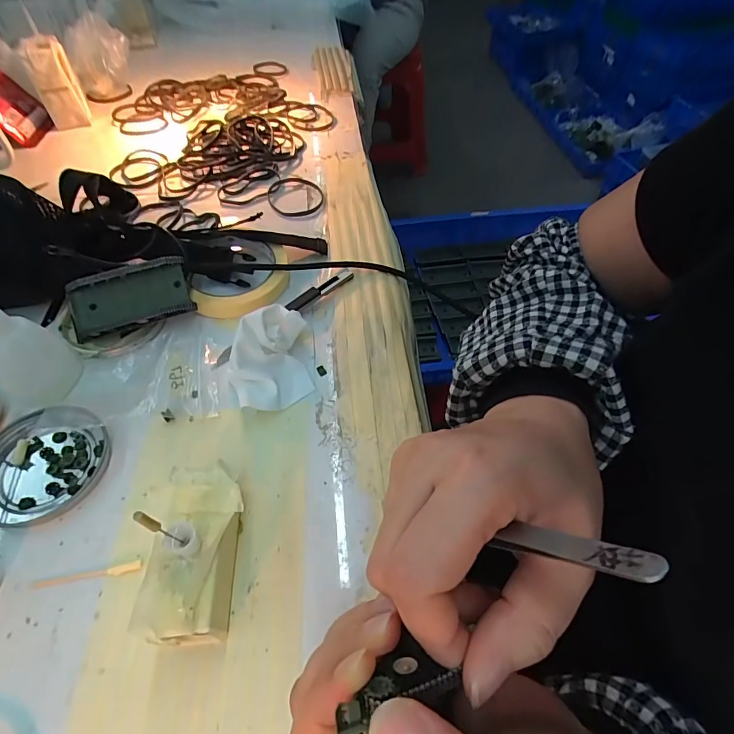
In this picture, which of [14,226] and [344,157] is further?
[344,157]

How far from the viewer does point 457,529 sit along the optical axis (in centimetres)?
13.1

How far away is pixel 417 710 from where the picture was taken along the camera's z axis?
118 mm

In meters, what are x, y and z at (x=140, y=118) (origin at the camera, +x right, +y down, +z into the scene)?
(-0.311, -0.343, 0.576)

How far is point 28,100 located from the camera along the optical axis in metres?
0.541

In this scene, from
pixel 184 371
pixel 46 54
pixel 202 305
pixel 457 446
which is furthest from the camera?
pixel 46 54

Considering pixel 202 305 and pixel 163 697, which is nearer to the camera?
pixel 163 697

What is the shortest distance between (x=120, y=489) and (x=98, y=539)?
0.099 ft

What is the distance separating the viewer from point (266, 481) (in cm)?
26.8

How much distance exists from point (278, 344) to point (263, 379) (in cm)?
3.0

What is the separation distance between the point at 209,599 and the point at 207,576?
1.0 cm

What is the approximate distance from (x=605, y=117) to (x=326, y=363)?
8.545ft

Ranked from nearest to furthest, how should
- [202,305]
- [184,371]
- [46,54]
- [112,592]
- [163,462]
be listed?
[112,592] → [163,462] → [184,371] → [202,305] → [46,54]

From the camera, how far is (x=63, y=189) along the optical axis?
1.284 ft

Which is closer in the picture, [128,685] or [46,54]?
[128,685]

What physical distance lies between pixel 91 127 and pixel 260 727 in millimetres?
692

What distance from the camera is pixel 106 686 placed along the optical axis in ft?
0.676

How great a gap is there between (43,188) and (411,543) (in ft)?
1.920

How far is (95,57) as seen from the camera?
585 millimetres

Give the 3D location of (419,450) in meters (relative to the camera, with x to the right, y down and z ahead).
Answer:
(0.020, 0.032, 0.161)

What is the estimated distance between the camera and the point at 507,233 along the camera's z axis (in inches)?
34.33

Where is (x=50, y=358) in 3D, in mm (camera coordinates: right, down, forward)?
(-218, -6, 289)

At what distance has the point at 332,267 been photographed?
0.372m
